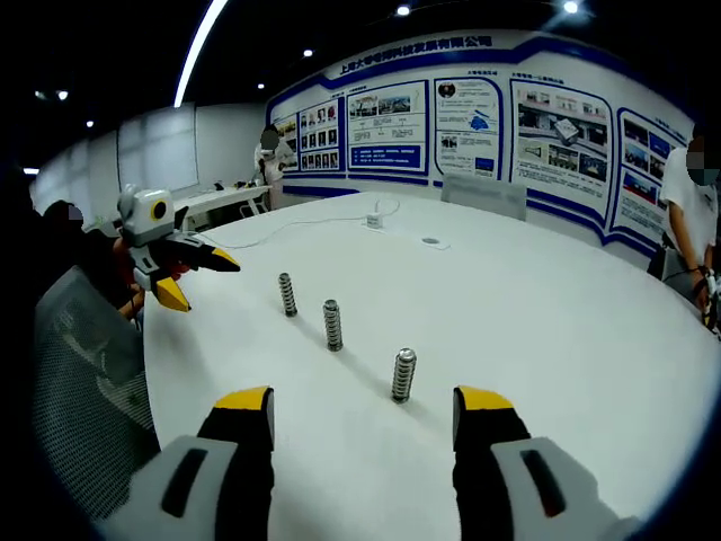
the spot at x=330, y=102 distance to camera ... 2.6 m
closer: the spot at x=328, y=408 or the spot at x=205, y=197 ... the spot at x=328, y=408
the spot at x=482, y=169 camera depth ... 1.8 m
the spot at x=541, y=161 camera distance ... 1.4 m
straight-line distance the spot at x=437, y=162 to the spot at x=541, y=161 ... 1.0 m
